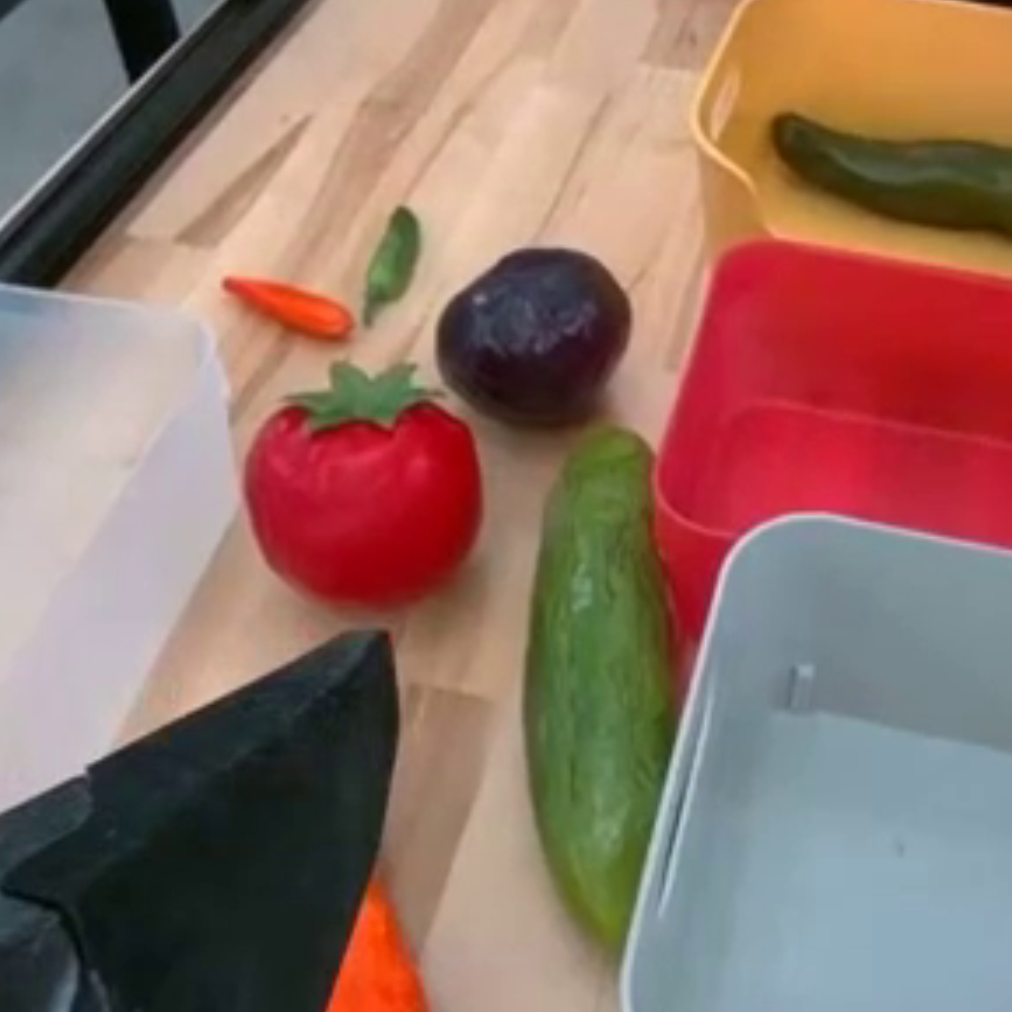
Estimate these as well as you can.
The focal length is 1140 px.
If I crop a thin strip at a time from the right side, which of the cucumber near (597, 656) or the tomato near (362, 481) stays in the picture longer?
Answer:
the tomato
Measured horizontally, which side edge of the photo is a longer distance from the yellow bin near (901, 64): left or right?
Answer:
left
Suppose the cucumber is pushed on its left side, camera view. Does it slide toward the green pepper near (954, 183)?
Answer:
yes
If you cut the photo vertically between the tomato near (362, 481) and the green pepper near (954, 183), would the green pepper near (954, 183) be on the left-hand piece?
Answer:
no
Suppose the lens is sharp at the distance of the green pepper near (954, 183). Is the cucumber blurry from being behind the focus or in front of the focus?
Answer:
in front of the focus
